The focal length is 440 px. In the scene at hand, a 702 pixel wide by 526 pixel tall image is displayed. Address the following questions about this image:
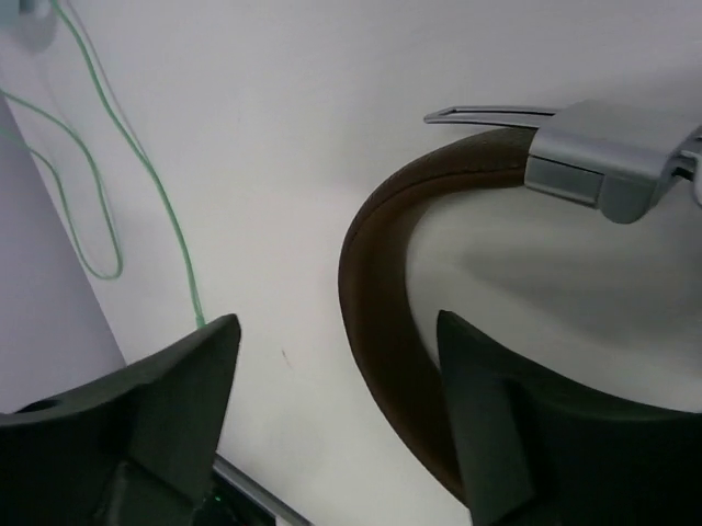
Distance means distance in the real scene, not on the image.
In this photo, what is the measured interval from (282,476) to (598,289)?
0.345 metres

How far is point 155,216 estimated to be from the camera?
0.345 m

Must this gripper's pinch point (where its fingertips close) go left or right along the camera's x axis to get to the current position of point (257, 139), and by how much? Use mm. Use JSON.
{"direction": "left", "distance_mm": 43}

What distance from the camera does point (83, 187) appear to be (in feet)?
1.437

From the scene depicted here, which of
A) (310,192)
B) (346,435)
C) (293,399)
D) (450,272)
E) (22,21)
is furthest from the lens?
(22,21)

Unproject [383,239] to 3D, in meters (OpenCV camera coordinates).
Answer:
(0.011, -0.010, 0.157)

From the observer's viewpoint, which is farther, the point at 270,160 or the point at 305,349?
the point at 305,349

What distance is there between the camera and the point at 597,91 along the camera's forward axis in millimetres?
112

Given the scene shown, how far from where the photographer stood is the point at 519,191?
0.137m

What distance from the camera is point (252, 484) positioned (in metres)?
0.462

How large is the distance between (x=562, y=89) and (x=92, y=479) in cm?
13.7

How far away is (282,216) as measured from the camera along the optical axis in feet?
0.751

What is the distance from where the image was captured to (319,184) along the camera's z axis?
20.0 cm

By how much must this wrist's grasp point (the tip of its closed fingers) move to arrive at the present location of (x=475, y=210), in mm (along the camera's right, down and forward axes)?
(48, -39, 2)

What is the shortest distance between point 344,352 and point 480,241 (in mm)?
115

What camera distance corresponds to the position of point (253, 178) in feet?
0.761

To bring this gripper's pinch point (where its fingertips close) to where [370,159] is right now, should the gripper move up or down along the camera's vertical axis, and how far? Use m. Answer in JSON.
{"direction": "up", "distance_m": 0.062}

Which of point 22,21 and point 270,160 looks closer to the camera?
point 270,160

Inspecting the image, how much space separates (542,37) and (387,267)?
0.305 feet

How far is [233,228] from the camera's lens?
10.61 inches

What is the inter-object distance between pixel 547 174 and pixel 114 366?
74.5cm

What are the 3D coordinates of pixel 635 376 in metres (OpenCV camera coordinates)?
(0.090, 0.035, 0.136)

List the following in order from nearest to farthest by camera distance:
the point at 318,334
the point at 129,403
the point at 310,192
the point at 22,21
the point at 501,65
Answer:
1. the point at 129,403
2. the point at 501,65
3. the point at 310,192
4. the point at 318,334
5. the point at 22,21

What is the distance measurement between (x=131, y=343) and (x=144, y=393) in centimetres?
55.8

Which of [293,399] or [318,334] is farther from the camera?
[293,399]

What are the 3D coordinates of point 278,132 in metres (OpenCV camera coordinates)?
(-0.035, -0.063, 0.204)

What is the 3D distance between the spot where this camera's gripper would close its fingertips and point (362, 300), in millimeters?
26
